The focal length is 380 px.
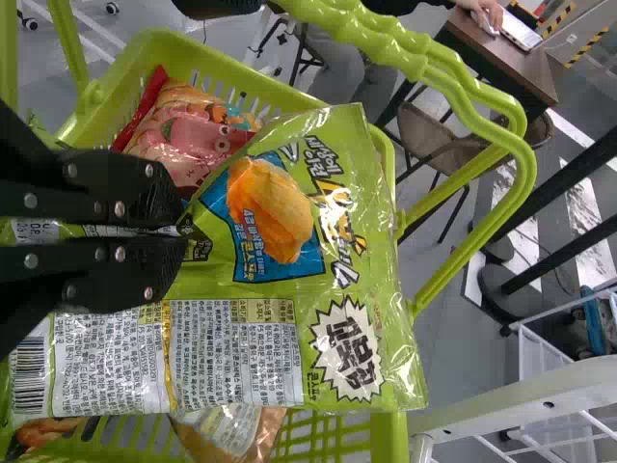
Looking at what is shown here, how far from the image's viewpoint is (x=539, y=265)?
1811mm

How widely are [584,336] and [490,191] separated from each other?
41.56 inches

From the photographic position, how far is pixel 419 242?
198.0 centimetres

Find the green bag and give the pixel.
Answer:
[336,280]

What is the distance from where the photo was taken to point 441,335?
1645 mm

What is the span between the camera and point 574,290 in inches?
92.03

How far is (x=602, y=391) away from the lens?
17.4cm

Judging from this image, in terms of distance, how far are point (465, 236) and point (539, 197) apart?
473mm

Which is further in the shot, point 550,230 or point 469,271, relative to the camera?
point 550,230

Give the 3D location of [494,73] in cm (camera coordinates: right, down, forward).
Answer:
(47.1, -40.5, 97.9)

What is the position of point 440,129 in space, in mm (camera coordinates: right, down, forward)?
(439, -344, 1307)

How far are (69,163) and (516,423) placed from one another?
0.24 meters

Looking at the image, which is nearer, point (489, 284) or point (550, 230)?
point (489, 284)

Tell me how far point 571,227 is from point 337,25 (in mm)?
3336

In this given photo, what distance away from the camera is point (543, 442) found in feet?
4.69

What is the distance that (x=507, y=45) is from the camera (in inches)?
41.47

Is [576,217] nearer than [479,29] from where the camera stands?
No

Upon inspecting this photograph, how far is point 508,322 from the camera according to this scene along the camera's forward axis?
1.88 m
